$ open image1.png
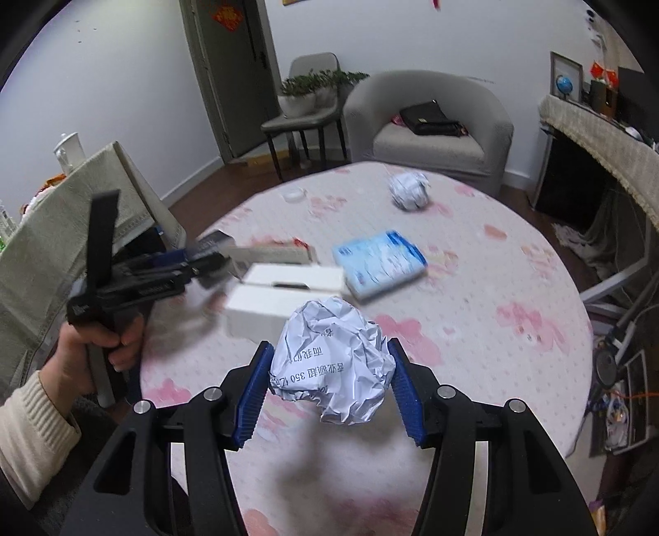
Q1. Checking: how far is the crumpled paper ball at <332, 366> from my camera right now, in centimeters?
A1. Roughly 9.6 cm

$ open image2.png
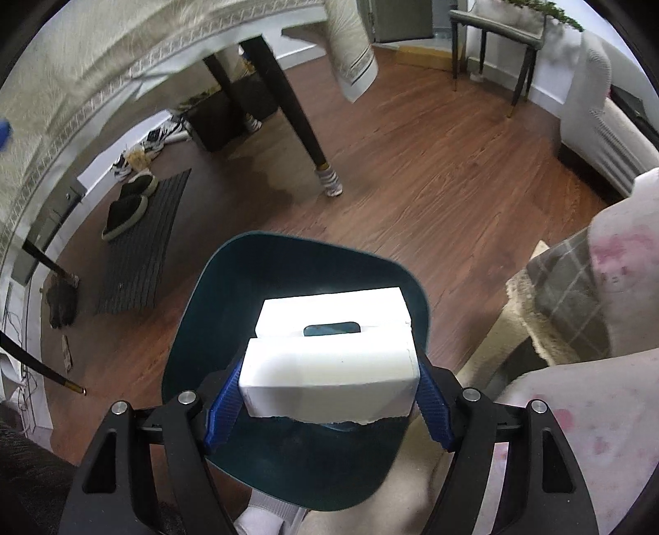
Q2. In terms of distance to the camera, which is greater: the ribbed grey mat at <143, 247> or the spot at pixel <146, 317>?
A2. The ribbed grey mat at <143, 247>

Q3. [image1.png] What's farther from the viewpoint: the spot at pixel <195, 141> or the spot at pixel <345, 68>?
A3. The spot at pixel <195, 141>

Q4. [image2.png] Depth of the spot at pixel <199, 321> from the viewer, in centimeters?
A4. Roughly 23.9 cm

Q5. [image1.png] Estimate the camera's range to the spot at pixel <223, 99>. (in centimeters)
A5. Roughly 177.9 cm

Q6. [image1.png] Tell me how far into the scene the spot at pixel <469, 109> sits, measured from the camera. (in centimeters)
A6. Roughly 87.4 cm

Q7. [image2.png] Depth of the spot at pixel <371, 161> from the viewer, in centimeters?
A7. Roughly 67.5 cm

